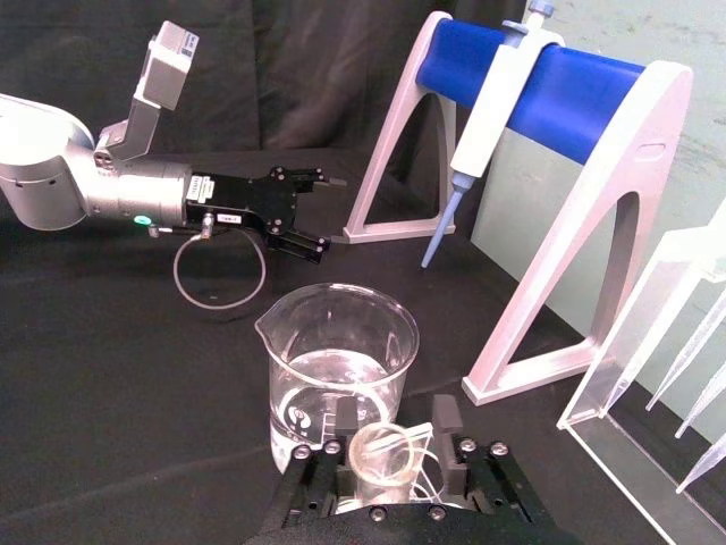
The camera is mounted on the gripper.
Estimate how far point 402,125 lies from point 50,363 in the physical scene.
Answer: 42.5 cm
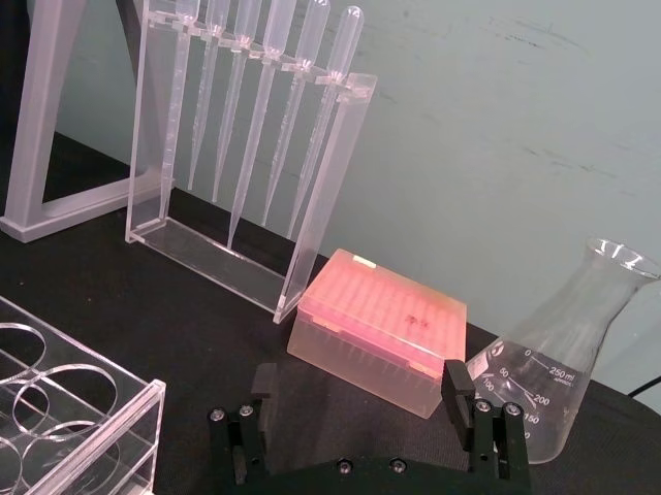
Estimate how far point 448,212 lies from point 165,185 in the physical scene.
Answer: 46.6 cm
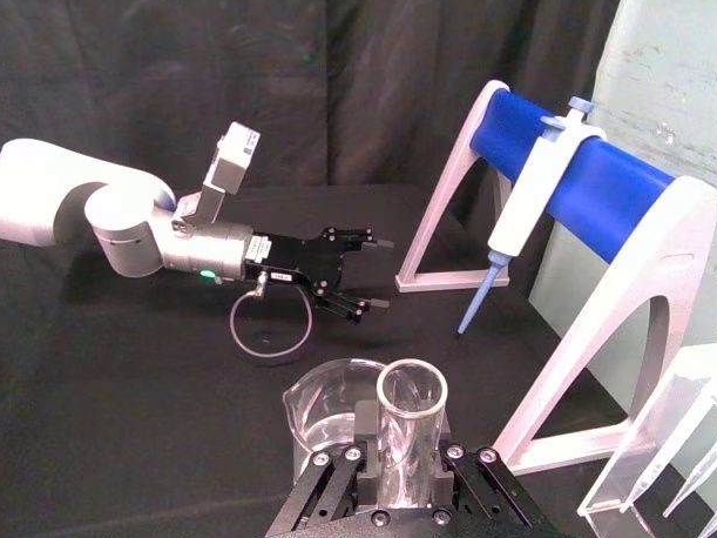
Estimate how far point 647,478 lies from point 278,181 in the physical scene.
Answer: 73.0 cm
